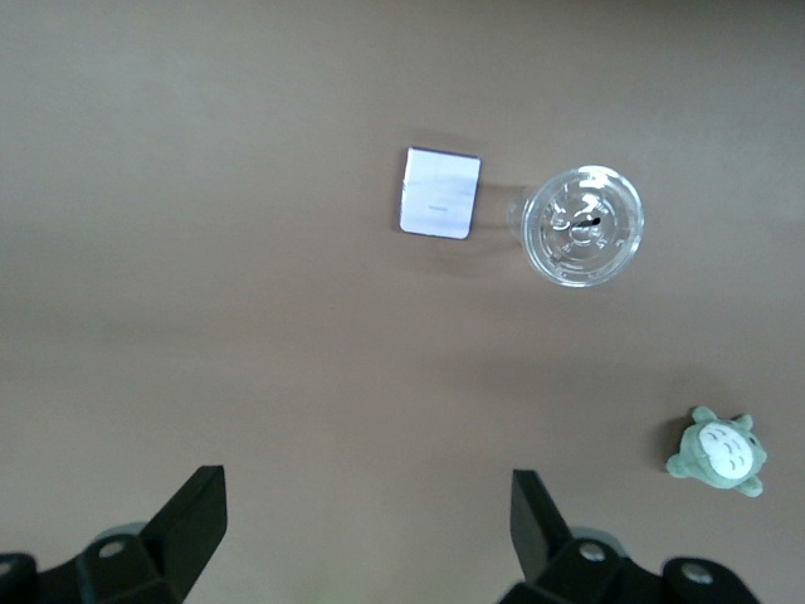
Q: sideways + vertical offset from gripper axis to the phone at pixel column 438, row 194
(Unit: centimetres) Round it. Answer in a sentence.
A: Jog 5 cm to the right and 13 cm up.
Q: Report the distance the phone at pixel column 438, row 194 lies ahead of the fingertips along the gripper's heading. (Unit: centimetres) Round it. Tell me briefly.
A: Estimated 36 cm.
